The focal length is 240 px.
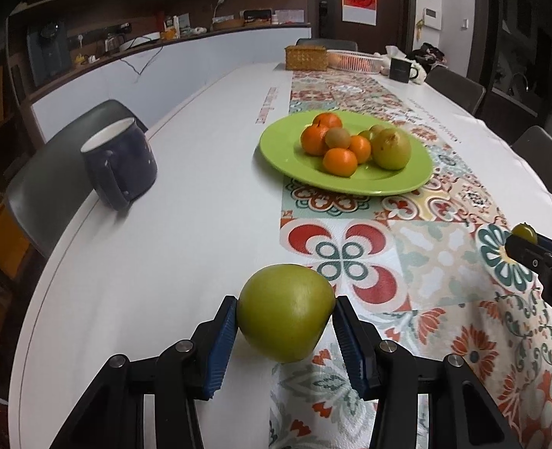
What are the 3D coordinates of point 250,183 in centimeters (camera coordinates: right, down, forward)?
(-2.8, -4.5, 25.6)

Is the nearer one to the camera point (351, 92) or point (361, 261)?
point (361, 261)

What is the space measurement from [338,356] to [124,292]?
176mm

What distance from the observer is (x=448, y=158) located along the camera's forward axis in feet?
0.96

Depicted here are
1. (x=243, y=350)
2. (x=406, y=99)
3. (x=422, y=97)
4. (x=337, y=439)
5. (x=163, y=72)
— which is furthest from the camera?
(x=163, y=72)

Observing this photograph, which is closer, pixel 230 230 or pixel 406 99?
pixel 230 230

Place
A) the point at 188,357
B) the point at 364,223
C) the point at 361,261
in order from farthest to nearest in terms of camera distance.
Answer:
1. the point at 364,223
2. the point at 361,261
3. the point at 188,357

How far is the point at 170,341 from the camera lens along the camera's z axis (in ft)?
0.46

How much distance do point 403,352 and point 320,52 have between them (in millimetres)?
957

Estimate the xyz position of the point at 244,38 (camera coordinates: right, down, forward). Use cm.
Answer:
(-26.5, -149.4, 145.8)

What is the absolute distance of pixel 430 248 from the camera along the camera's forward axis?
0.18 metres

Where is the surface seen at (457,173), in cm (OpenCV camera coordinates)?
(26.0, -7.9, 26.3)

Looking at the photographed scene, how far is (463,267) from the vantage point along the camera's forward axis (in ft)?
0.53

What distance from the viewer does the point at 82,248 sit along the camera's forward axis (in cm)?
20.8

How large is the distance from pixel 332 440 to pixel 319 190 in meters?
0.22

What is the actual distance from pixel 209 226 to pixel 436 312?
20.6cm

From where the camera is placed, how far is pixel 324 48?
726 mm

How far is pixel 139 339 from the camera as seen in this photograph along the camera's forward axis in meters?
0.14

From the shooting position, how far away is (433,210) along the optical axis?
0.696 feet

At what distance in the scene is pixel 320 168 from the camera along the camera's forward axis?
258 mm

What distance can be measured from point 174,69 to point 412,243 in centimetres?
165.1

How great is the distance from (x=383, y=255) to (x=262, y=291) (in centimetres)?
12.2

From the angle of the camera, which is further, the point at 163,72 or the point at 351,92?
the point at 163,72
